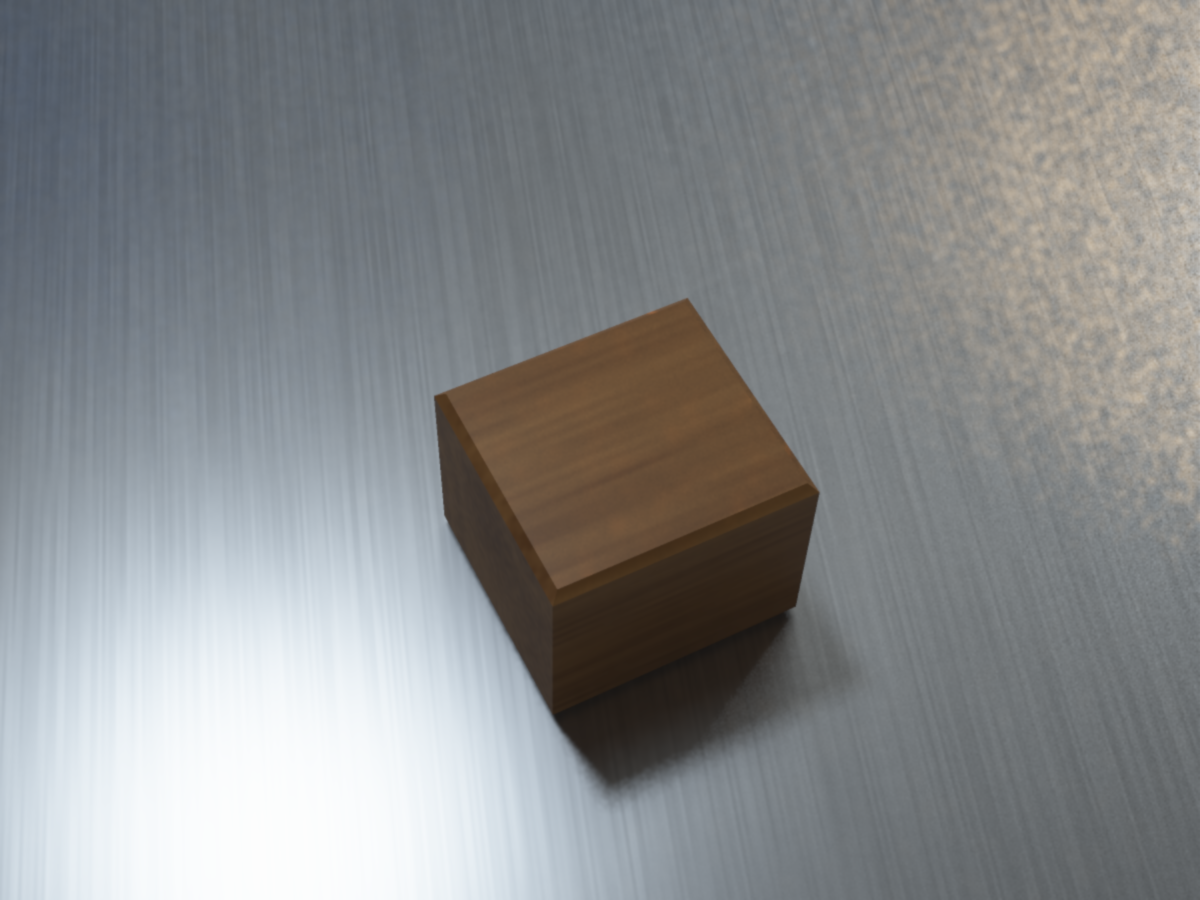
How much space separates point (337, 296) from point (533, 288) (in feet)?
0.108

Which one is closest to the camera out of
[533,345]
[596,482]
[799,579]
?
[596,482]

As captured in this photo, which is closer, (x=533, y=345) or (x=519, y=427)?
(x=519, y=427)

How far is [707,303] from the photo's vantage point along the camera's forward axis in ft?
1.052

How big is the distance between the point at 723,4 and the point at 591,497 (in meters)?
0.140

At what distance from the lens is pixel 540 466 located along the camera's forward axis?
0.854 feet

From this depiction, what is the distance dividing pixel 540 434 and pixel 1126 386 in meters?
0.107

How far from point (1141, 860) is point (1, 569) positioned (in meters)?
0.172

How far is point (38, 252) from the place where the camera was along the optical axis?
324mm

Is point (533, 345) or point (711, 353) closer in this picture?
point (711, 353)

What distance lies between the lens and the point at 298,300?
319 mm

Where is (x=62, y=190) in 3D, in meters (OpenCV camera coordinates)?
(-0.093, -0.045, 0.332)

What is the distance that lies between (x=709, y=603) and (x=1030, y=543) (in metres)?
0.057

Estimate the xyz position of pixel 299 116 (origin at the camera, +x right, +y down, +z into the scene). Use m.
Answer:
(-0.054, -0.060, 0.343)

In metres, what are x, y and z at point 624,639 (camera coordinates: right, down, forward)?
(0.003, 0.026, 0.267)

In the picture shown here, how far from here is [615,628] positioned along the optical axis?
263 millimetres

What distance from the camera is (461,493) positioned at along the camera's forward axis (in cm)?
27.6

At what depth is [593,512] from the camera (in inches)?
10.09

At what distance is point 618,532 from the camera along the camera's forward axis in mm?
254

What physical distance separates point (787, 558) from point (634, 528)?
28 millimetres

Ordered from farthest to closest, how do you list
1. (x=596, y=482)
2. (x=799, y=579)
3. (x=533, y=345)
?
(x=533, y=345) > (x=799, y=579) > (x=596, y=482)

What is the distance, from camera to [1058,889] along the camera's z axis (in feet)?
0.863
